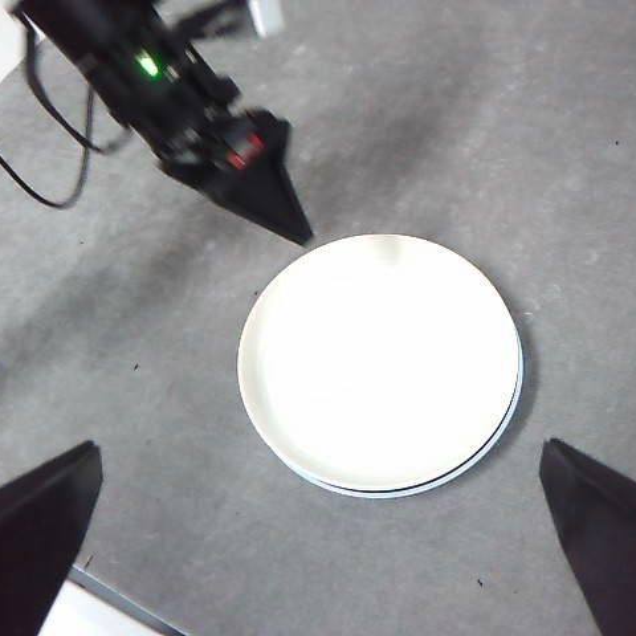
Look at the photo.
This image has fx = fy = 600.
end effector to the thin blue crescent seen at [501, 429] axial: 241 millimetres.
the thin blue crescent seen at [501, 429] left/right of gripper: Right.
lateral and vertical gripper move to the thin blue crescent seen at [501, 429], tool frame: 120 millimetres right; 143 millimetres down.
